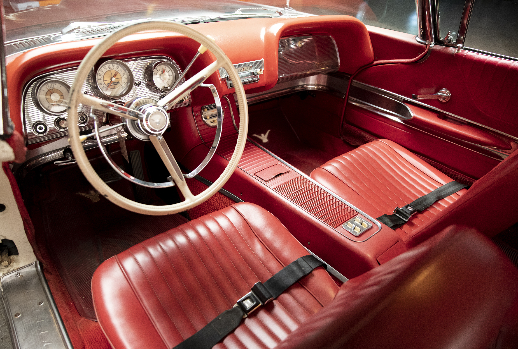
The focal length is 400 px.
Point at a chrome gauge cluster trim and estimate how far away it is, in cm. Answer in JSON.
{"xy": [68, 79], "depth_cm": 97.1}
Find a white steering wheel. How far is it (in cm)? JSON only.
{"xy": [157, 122], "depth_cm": 85.5}
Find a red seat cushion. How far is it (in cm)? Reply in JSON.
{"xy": [385, 181], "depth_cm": 129.2}
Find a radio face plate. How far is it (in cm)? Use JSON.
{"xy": [244, 72], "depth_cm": 126.2}
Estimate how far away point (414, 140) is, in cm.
150.3
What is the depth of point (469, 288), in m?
0.566
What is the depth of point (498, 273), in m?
0.588
